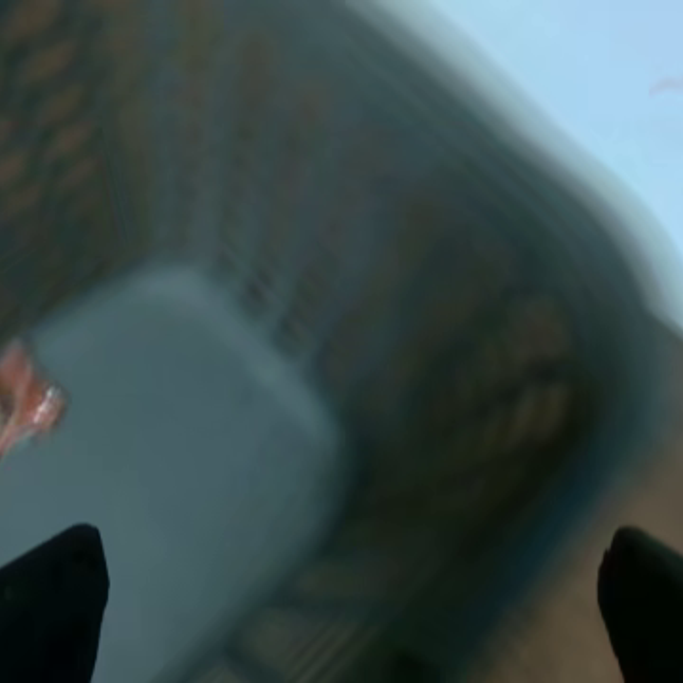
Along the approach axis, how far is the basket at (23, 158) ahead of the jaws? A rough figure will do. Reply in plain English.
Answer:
Estimated 23 cm.
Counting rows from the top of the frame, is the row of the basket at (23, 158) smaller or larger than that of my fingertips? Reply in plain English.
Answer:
The row number is smaller for the basket at (23, 158).
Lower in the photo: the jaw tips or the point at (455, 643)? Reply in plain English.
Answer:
In the photo, the point at (455, 643) appears lower than the jaw tips.
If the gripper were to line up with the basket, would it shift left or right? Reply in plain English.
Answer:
Should be left.
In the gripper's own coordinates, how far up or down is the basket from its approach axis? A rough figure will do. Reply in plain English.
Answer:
Estimate: 2 cm up.
